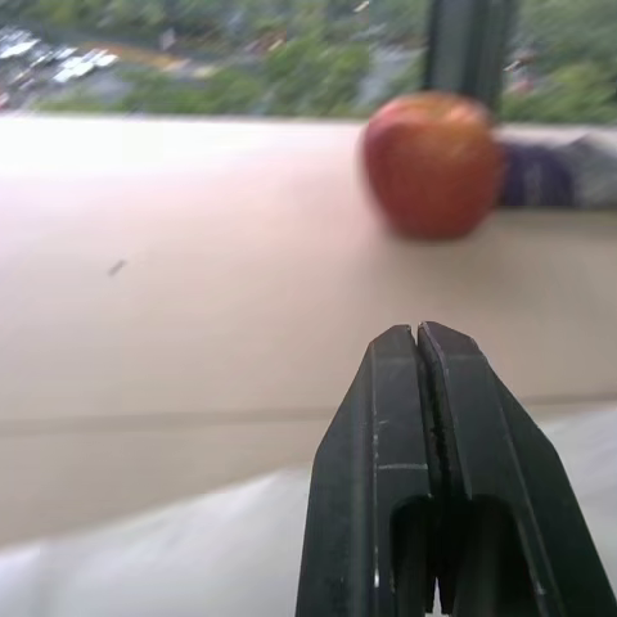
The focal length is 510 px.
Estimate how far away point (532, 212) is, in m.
0.38
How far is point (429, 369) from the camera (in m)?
0.08
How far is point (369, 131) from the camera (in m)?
0.31
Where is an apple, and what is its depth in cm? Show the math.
Position in the image: (433, 157)
Edge pixels: (366, 179), (502, 152)
Size in the image = sqrt((502 - 366)^2 + (179 - 152)^2) = 139 px
Real size: about 8.1 cm
Distance from the camera = focal length * real size / size in the image = 510 * 8.1 / 139 = 29.7 cm
